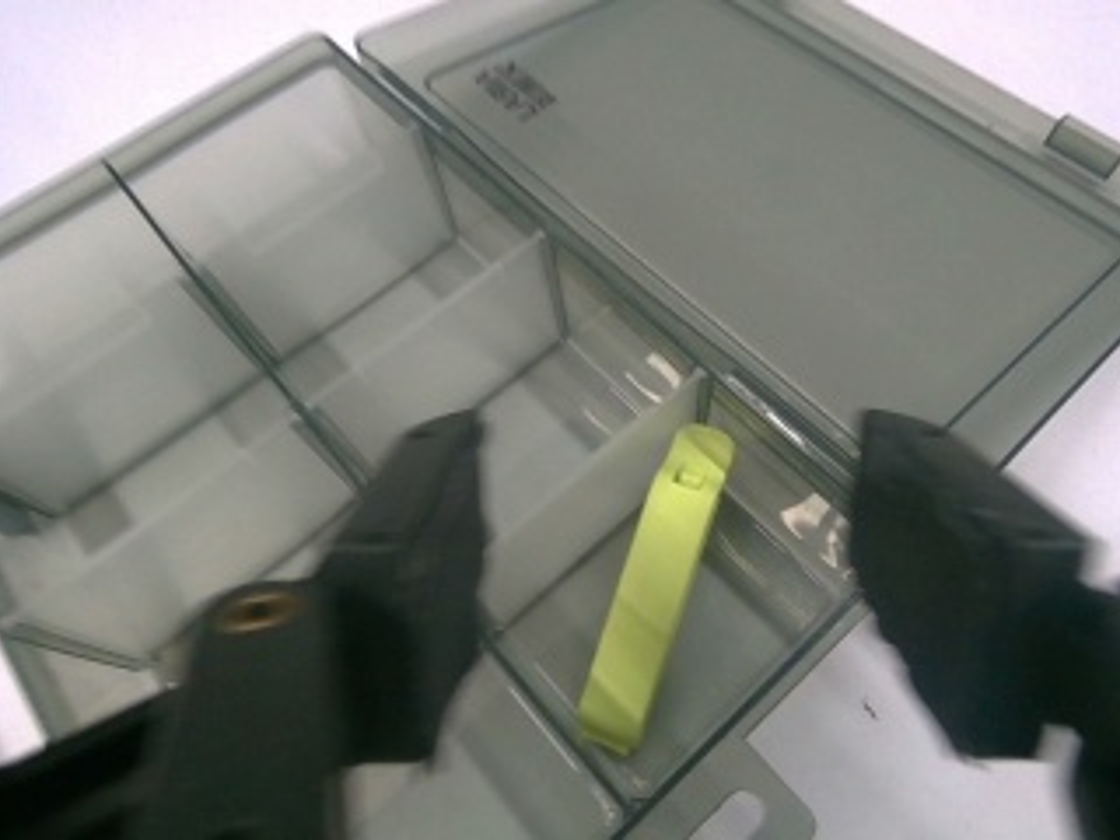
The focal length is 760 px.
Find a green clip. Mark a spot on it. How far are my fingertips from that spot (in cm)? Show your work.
Where the fingertips would meet: pixel (660, 464), depth ≈ 11.2 cm
Green clip: pixel (670, 533), depth ≈ 14.8 cm
Ahead = object depth - fingertip depth = 14.8 - 11.2 = 3.6 cm
Right of the fingertips ≈ 0.5 cm
Down from the fingertips ≈ 1.6 cm
Total distance = √(ahead² + right² + down²) = √(3.6² + 0.5² + 1.6²) = 4.0 cm
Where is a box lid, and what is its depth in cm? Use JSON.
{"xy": [915, 246], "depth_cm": 20.2}
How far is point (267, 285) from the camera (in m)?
0.18
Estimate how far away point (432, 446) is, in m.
0.09
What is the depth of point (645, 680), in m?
0.14
